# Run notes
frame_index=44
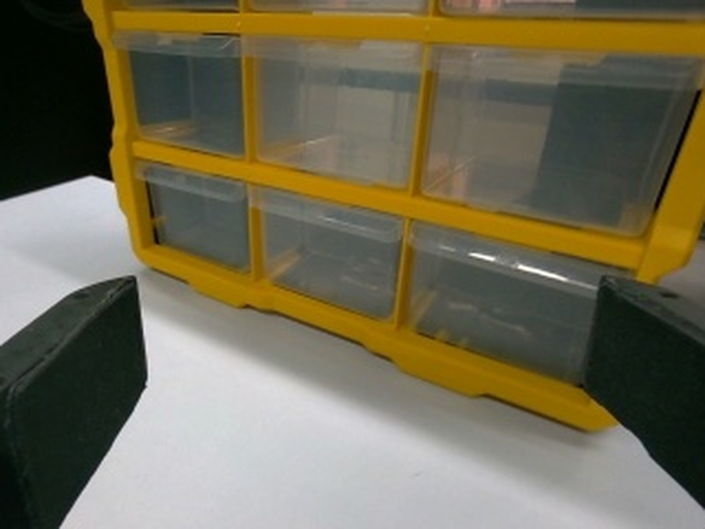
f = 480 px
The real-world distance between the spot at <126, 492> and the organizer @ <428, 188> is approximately 0.227 m.
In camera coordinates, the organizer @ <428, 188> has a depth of 0.278 m.
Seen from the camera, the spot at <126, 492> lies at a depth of 0.231 m.
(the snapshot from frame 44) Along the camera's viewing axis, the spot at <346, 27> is 0.259 m out.
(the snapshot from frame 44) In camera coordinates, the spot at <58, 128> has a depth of 1.385 m.
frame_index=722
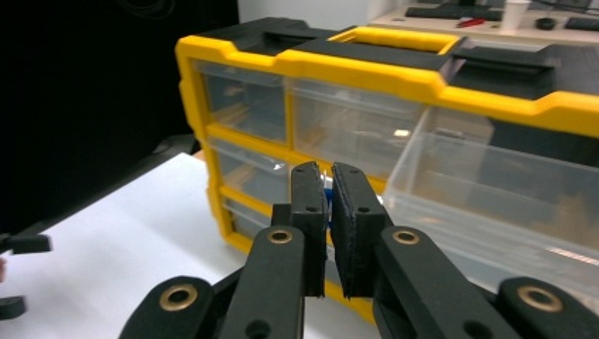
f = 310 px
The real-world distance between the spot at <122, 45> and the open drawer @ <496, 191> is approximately 1.529 m.
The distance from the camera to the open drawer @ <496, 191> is 0.189 m.
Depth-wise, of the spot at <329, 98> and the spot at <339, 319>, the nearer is the spot at <329, 98>.
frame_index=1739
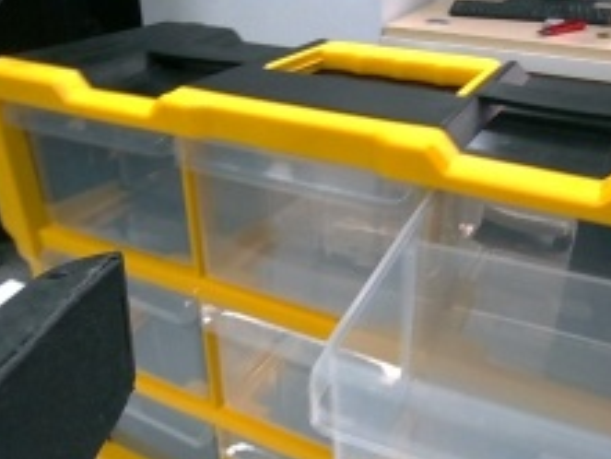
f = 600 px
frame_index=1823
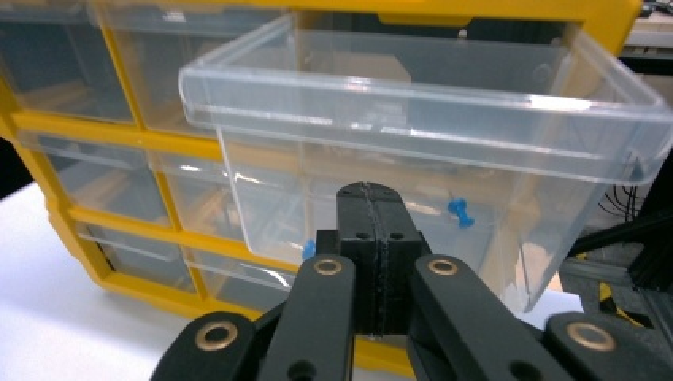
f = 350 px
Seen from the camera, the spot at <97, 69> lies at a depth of 0.222 m.
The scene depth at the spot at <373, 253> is 0.084 m.
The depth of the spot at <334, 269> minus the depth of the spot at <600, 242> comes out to -1.095 m.
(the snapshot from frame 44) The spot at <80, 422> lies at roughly 0.071 m from the camera.
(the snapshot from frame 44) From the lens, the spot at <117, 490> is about 0.233 m away.
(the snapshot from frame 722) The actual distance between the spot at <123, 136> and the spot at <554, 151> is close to 1.615 m.
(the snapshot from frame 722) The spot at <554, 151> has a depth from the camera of 0.187 m.
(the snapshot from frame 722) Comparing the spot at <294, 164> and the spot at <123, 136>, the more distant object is the spot at <123, 136>.
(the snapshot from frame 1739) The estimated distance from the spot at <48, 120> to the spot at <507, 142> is 0.227 m.
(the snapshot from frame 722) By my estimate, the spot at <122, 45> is 1.312 m from the camera.
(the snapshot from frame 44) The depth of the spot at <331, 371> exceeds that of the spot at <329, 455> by 0.063 m.
